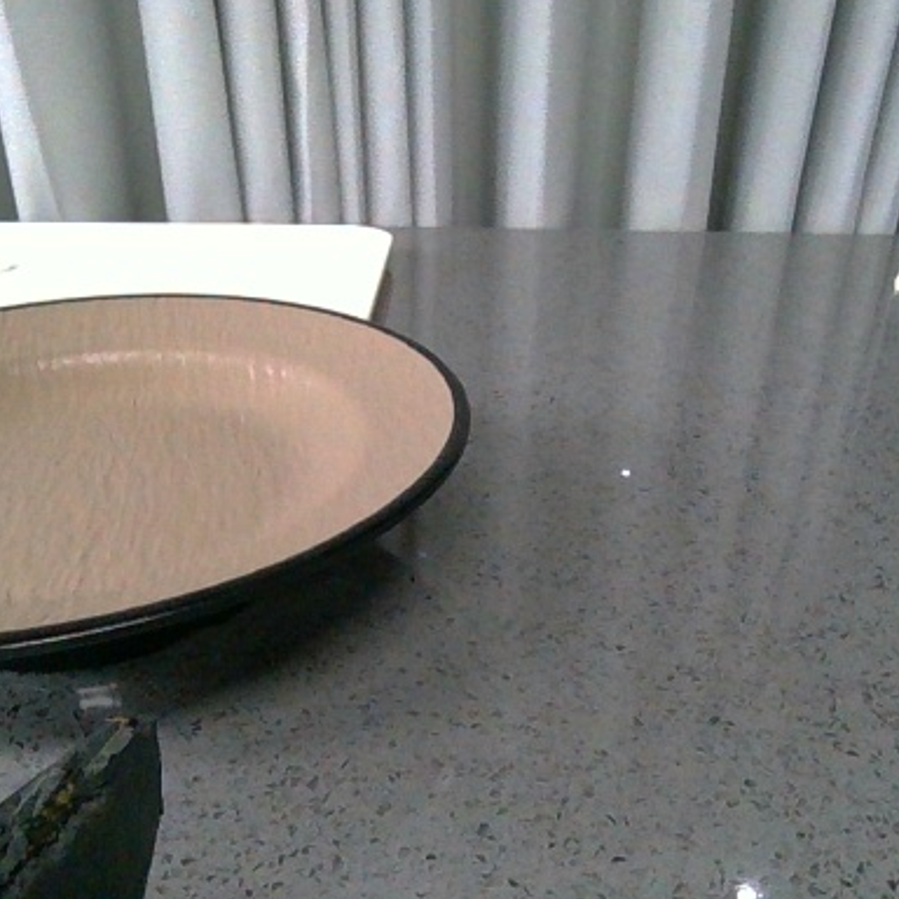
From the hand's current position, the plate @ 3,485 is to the left.
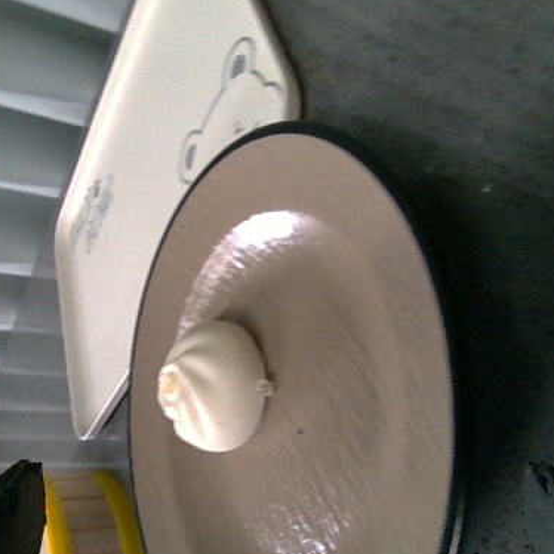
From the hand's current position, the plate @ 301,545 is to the right.
